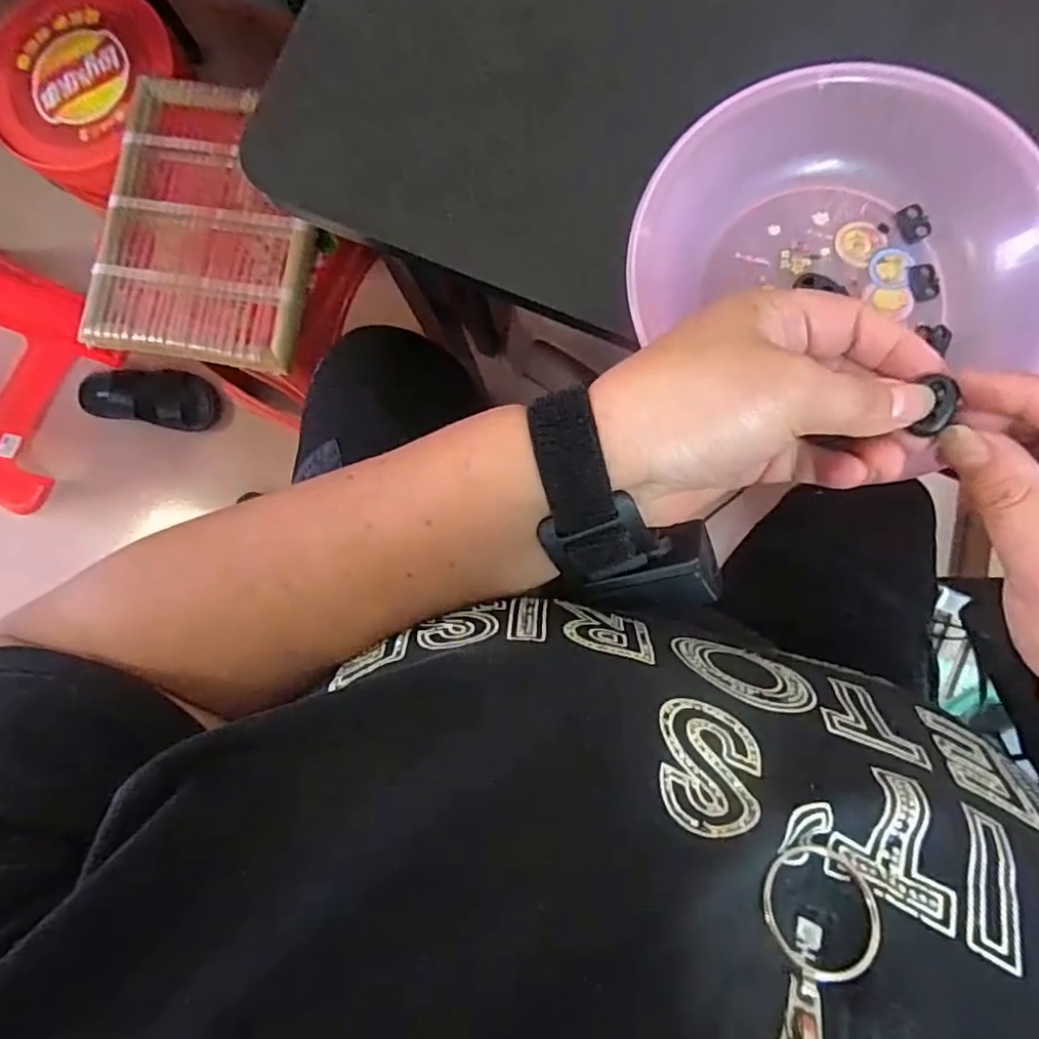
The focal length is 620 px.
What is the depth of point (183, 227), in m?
0.659
